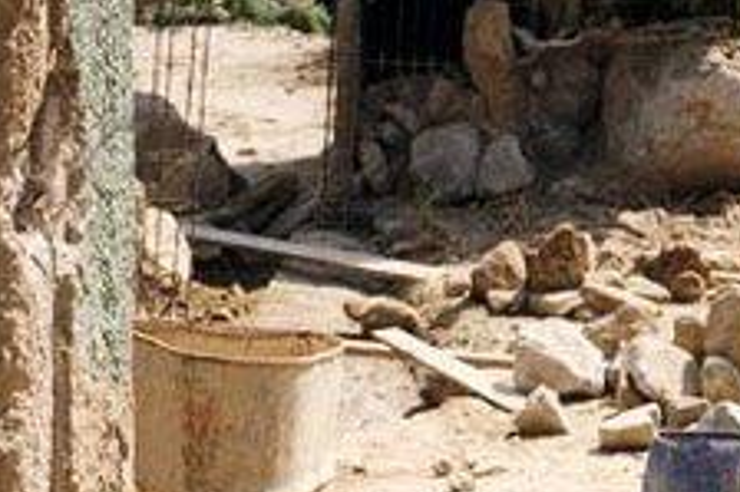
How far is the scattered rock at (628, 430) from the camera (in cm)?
993.8
